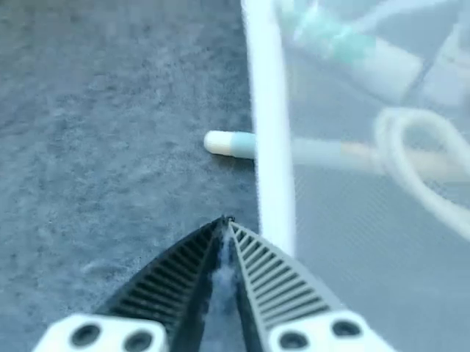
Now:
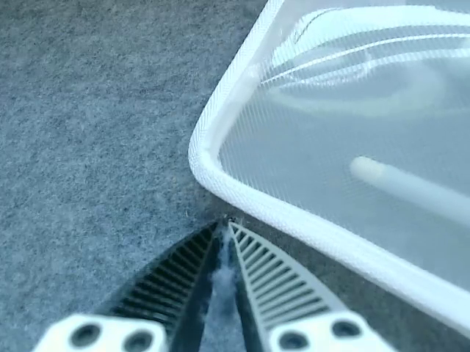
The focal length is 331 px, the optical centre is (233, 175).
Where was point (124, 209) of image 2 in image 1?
[10, 256]
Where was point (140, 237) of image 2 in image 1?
[33, 279]
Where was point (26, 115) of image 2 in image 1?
out of view
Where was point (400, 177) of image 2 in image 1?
[245, 139]
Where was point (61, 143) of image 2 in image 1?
out of view
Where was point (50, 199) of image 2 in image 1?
out of view
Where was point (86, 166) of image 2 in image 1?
out of view
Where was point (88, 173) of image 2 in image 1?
out of view
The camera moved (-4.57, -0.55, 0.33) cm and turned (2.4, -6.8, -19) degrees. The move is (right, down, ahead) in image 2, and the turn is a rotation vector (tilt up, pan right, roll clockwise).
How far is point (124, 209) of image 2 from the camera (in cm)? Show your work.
In image 1: (10, 256)
Lens distortion: small
Without the rotation = (10, 256) rotated by (-2.4, 6.8, 19) degrees = (46, 198)
Parallax in x = 46 - 124 = -78 px
Pixels from centre = 46 - 233 = -187 px
Depth = (focal length × move right - pixels from centre × move ahead) / parallax = (331 × (-4.57) - (-187) × 0.33) / (-78) = (-1512.67 - (-61.71)) / (-78) = -1450.96 / (-78) = 18.6 cm
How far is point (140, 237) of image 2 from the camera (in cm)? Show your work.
In image 1: (33, 279)
Lens distortion: small
Without the rotation = (33, 279) rotated by (-2.4, 6.8, 19) degrees = (58, 226)
Parallax in x = 58 - 140 = -82 px
Pixels from centre = 58 - 233 = -175 px
Depth = (focal length × move right - pixels from centre × move ahead) / parallax = (331 × (-4.57) - (-175) × 0.33) / (-82) = (-1512.67 - (-57.75)) / (-82) = -1454.92 / (-82) = 17.7 cm
